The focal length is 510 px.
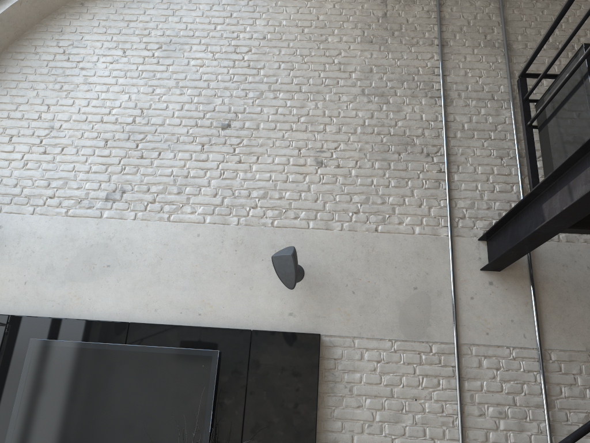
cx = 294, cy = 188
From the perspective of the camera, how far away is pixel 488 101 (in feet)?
14.2

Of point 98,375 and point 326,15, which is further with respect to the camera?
point 326,15

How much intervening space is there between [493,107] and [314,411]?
2.81m

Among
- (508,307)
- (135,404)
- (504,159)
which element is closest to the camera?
(135,404)

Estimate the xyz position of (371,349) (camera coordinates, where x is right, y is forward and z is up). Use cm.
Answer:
(54, 361, -114)

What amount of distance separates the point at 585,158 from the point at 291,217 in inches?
83.1

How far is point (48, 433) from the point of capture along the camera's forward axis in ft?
10.8

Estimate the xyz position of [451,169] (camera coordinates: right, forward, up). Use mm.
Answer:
(1256, 4094, 148)

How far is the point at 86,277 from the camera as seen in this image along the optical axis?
3840mm

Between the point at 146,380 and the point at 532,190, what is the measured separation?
2716 millimetres

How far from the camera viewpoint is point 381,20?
4.67 m

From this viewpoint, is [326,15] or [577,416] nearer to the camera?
[577,416]

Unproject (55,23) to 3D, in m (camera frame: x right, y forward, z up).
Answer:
(-2.24, 4.75, 1.53)

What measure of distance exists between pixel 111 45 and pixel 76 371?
2.81 metres

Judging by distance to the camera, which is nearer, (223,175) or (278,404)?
(278,404)

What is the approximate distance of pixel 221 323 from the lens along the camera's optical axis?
3686 millimetres

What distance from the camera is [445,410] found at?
11.3 feet

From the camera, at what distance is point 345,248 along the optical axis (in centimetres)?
387

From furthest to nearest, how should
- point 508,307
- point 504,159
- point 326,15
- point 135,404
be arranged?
point 326,15 → point 504,159 → point 508,307 → point 135,404

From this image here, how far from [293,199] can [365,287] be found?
34.5 inches

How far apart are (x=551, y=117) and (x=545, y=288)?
1.43 metres

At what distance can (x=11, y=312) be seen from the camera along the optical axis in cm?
375

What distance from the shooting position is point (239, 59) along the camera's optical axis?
4.55 m
